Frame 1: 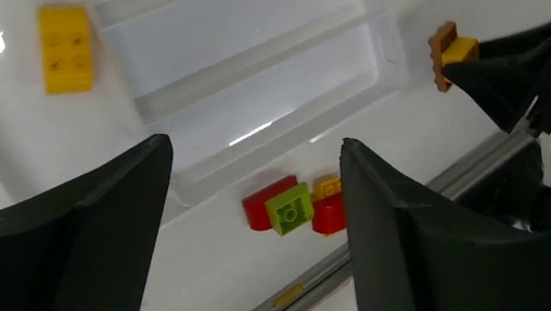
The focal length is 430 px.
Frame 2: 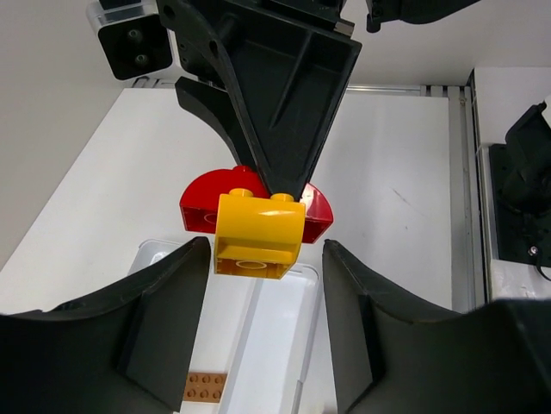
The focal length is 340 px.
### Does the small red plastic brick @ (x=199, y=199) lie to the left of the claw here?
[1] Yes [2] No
[1] Yes

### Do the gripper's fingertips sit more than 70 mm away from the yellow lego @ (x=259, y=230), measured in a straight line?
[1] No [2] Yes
[1] No

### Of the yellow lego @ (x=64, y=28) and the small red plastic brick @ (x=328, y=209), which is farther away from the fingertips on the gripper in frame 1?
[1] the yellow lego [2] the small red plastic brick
[2] the small red plastic brick

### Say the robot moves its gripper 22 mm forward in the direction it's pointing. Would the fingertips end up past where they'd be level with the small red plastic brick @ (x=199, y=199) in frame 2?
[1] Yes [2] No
[1] Yes

